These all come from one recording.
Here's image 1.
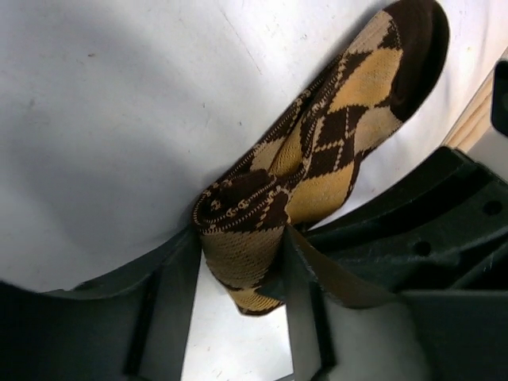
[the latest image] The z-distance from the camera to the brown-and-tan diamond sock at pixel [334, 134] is 0.15m.
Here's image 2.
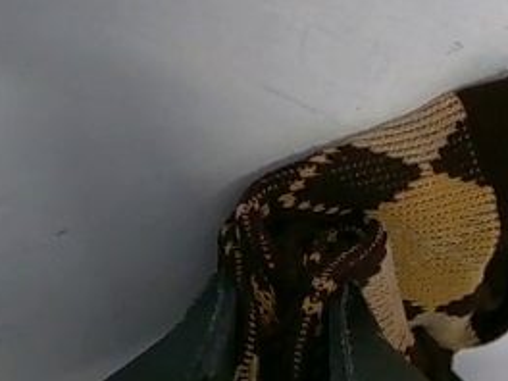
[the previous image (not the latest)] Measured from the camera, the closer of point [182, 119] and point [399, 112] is point [182, 119].
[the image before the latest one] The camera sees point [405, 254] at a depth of 0.14m.
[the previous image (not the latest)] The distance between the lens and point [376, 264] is 0.14m.
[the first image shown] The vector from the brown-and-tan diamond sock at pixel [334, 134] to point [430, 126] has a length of 0.21m.
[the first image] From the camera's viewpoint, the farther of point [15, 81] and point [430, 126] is point [430, 126].
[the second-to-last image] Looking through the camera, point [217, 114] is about 0.13m away.
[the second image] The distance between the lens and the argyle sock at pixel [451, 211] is 0.16m.
